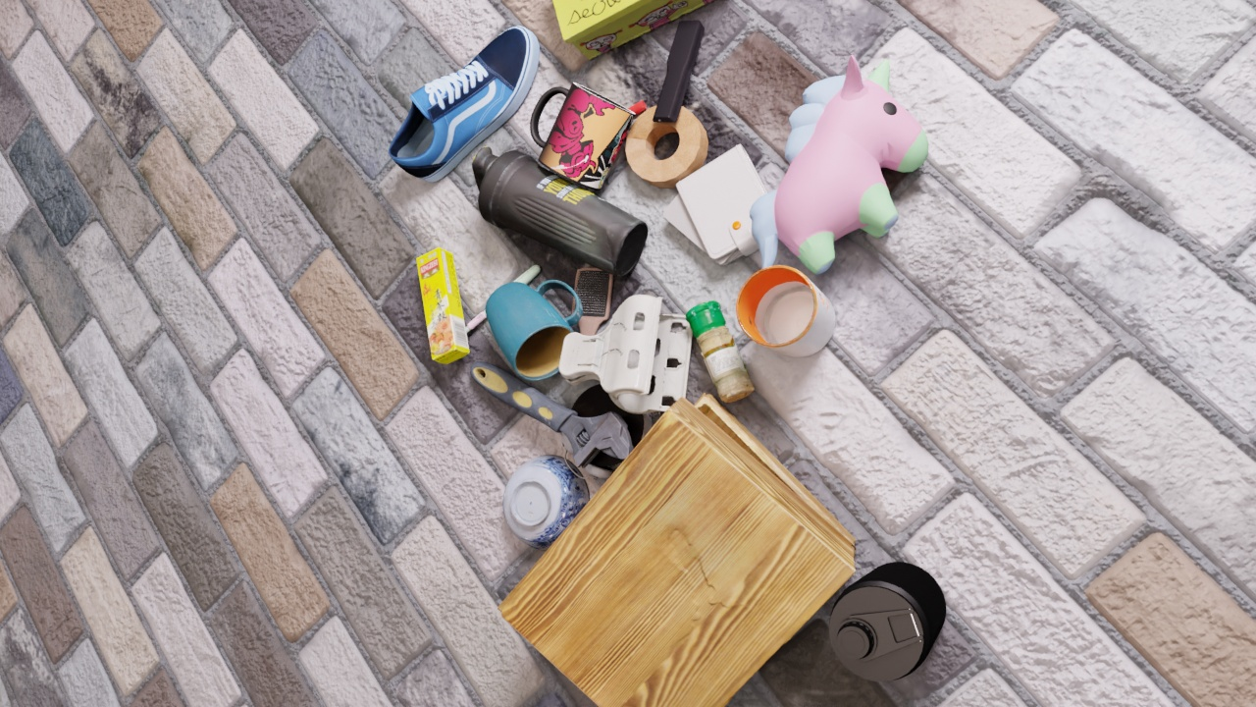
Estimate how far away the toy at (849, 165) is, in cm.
93.2
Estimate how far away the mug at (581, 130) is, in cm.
106.6
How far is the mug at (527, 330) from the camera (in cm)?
107.3
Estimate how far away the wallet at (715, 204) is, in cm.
101.6
